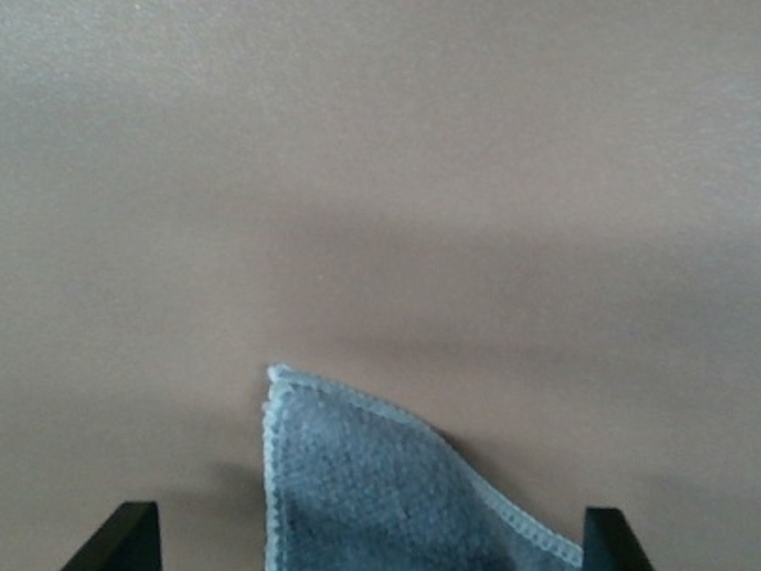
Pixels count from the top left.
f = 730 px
How far is the towel at (x=387, y=560) from where the fingertips are? 1.4 cm
